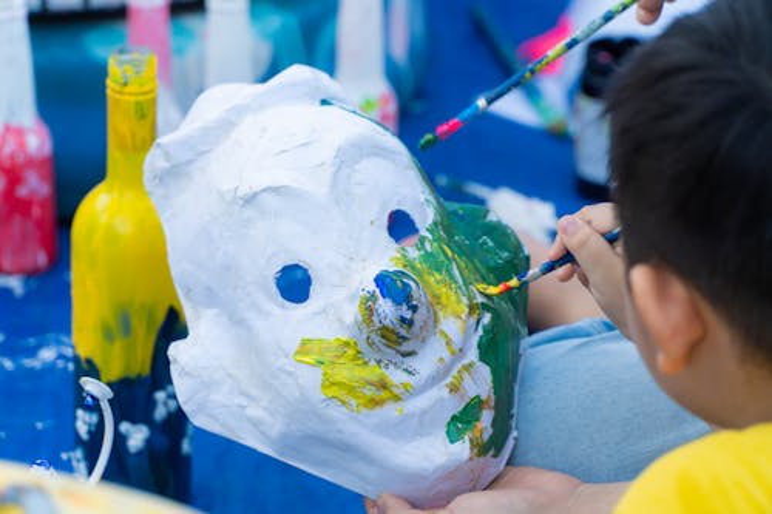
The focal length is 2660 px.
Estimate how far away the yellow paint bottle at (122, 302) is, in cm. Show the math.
Endpoints: (122, 50), (131, 487)
Real size ~ 28.7 cm
Size in the image = sqrt((131 - 122)**2 + (487 - 50)**2) = 437 px
Depth = focal length * real size / size in the image = 2660 * 28.7 / 437 = 174.7 cm
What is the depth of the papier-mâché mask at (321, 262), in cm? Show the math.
Endpoints: (330, 76), (330, 497)
Real size ~ 26.0 cm
Size in the image = 497 - 76 = 421 px
Depth = focal length * real size / size in the image = 2660 * 26.0 / 421 = 164.3 cm
